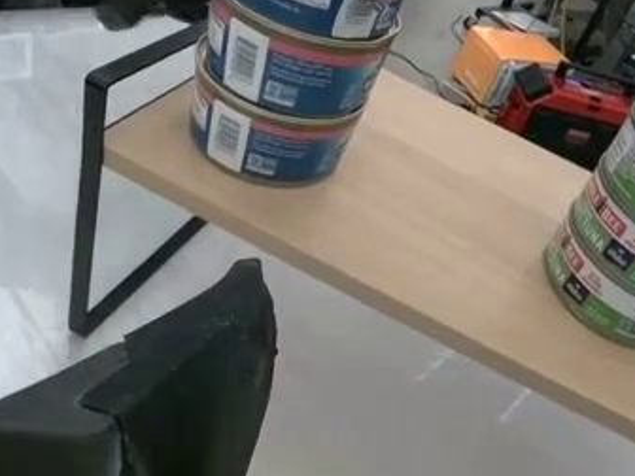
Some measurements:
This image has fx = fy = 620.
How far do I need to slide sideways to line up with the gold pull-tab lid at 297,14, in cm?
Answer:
left: 5.5 cm
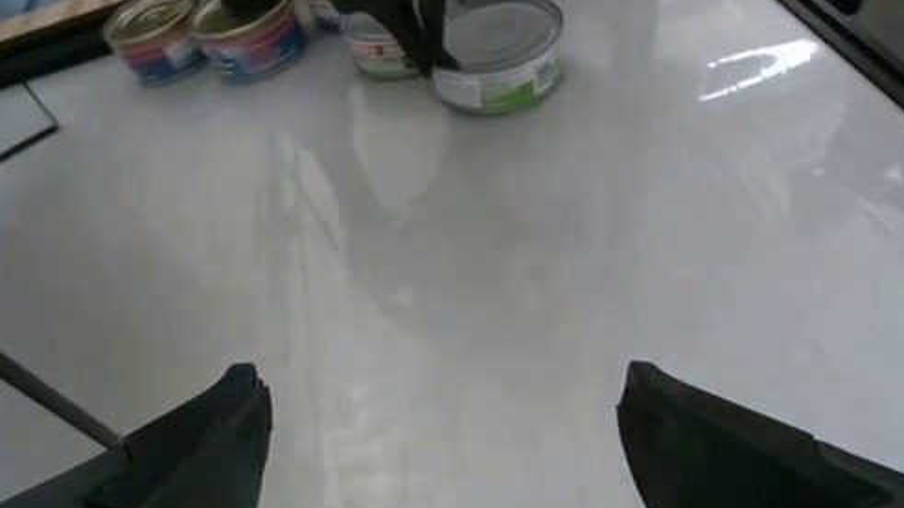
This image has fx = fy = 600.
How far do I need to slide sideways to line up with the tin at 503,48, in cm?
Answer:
right: 5.8 cm
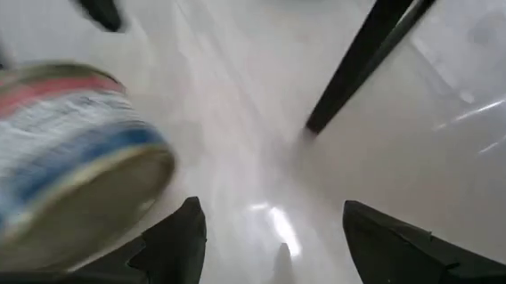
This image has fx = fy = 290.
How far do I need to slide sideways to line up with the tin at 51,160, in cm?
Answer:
left: 6.7 cm
